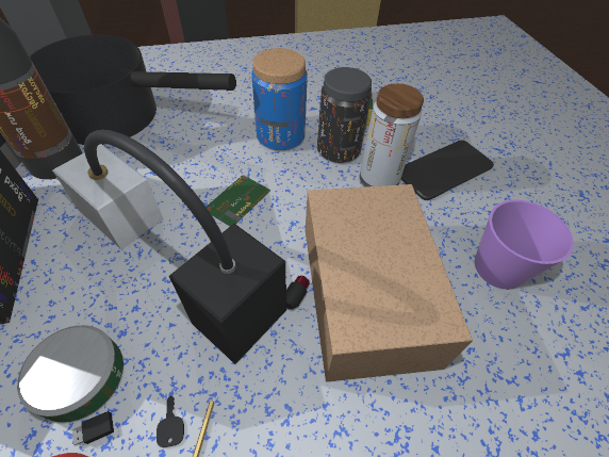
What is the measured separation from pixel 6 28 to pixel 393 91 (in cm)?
45.3

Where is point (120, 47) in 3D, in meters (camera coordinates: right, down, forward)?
(-0.309, -0.305, 0.639)

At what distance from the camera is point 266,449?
1.169 feet

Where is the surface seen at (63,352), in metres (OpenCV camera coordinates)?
(-0.233, 0.120, 0.370)

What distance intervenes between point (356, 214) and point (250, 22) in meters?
2.429

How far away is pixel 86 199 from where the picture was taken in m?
0.432

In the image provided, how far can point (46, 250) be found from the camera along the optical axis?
1.580 ft

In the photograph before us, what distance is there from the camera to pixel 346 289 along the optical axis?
36.8 cm

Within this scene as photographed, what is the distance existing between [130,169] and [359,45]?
59.8 centimetres

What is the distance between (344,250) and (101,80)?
1.901 feet

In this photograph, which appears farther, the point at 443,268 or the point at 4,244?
the point at 4,244

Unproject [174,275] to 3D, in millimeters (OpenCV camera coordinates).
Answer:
(-117, 42, 341)

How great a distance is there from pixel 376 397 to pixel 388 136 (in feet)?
0.990

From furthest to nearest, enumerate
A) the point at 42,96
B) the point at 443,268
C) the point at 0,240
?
the point at 42,96 > the point at 0,240 > the point at 443,268

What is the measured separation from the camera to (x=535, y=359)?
0.416 meters

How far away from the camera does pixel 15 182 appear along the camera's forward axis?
481mm

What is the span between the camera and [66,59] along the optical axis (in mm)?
634

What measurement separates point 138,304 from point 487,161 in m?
0.542

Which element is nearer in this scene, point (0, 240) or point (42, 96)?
point (0, 240)

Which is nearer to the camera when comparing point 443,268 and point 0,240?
point 443,268

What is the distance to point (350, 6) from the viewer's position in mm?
2178

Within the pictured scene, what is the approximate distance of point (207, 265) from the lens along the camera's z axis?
349mm

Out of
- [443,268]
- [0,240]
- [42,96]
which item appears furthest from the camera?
[42,96]
